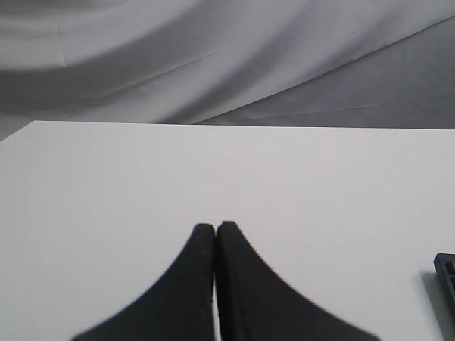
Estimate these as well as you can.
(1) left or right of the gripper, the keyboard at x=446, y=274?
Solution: Right
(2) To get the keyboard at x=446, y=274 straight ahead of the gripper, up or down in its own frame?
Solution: Down
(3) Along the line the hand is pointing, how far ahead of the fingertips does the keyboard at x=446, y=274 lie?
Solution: Approximately 159 mm
